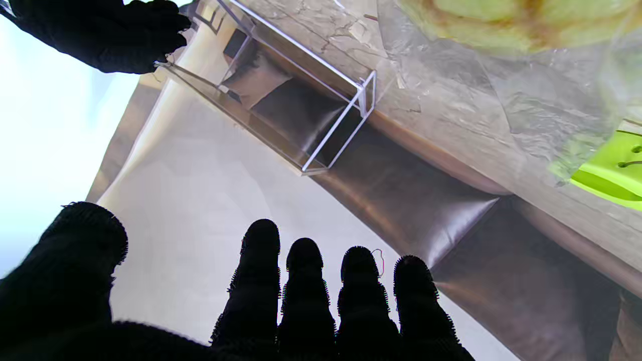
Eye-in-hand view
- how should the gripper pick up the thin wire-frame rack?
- Grip one of its rods gently and lift slowly so the frame doesn't bend or snag.
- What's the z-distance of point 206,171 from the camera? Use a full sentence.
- The depth of point 206,171 is 83.0 cm.
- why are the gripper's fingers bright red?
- They aren't red, the fingers in view are black.
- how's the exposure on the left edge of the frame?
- Blown out, very bright
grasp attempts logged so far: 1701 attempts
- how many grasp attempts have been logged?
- 1701 attempts
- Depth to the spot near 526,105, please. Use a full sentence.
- Measured from the camera, the spot near 526,105 is 20.9 cm away.
